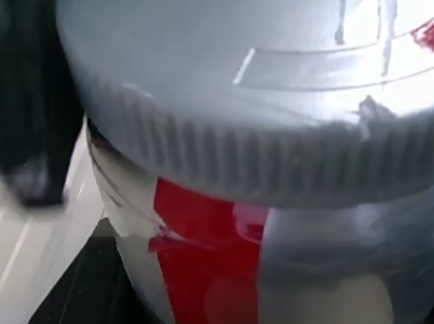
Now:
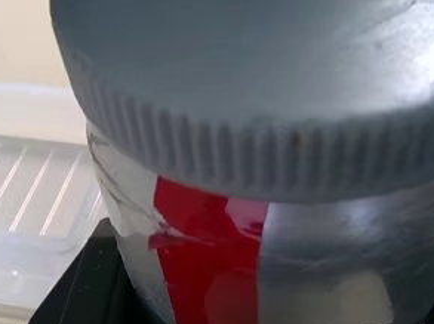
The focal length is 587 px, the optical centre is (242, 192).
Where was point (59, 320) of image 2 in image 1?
on the gripper
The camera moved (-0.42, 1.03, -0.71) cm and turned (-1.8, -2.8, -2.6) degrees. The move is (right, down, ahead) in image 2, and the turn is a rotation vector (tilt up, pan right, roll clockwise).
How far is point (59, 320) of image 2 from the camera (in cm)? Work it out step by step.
In image 1: it moves with the camera, so can't triangulate
Depth ≈ 8.3 cm
